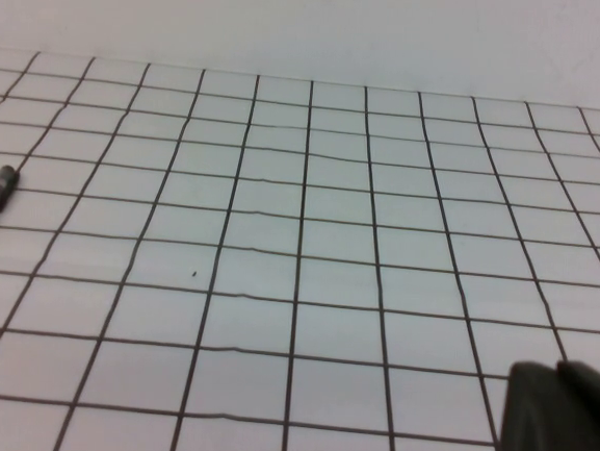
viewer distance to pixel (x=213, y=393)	340 millimetres
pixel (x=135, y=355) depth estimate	355 millimetres
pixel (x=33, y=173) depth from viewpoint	481 millimetres
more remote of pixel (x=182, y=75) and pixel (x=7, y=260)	Pixel (x=182, y=75)
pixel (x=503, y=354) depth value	386 millimetres
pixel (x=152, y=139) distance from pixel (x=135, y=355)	230 millimetres
